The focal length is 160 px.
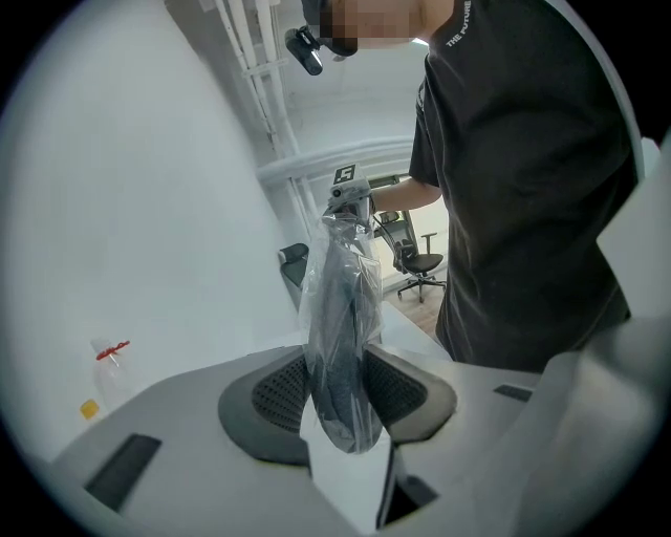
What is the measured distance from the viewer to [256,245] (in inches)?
40.04

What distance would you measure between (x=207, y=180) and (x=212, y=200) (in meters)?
0.10

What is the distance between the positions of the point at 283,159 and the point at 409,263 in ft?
6.66

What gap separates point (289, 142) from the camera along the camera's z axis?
61.70 inches

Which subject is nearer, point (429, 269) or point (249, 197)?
point (249, 197)

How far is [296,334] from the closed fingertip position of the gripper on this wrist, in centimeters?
56.8

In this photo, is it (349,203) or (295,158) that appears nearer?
(349,203)

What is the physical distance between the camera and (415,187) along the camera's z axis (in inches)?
14.21

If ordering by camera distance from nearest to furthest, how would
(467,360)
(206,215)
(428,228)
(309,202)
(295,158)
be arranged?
(467,360) < (206,215) < (295,158) < (309,202) < (428,228)

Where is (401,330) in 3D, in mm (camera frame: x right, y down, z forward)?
(186, 181, 422)

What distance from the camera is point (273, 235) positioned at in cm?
158.5

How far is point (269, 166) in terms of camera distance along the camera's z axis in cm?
153.5

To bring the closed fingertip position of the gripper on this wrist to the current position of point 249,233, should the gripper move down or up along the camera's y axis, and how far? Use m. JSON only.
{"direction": "up", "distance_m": 0.280}

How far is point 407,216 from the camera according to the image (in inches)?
95.52

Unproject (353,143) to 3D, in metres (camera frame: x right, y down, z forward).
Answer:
(0.216, -1.572, 1.675)

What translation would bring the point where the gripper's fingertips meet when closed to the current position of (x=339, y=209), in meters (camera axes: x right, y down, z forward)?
(-0.002, -0.180, 0.216)

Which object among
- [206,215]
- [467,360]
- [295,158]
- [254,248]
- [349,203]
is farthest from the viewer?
[295,158]

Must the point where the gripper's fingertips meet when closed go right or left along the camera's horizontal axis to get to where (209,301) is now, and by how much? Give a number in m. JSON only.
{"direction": "left", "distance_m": 0.407}

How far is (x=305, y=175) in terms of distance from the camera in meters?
1.89

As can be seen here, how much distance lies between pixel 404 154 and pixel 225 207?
8.242 feet

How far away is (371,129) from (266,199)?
176.8 centimetres

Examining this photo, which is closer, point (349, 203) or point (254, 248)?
point (349, 203)

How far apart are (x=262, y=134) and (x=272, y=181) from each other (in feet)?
2.70

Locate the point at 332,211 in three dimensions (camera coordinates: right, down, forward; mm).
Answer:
(-8, -123, 330)

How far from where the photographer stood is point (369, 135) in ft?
5.96

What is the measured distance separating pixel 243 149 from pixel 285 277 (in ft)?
4.49

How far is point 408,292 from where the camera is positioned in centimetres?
236.9
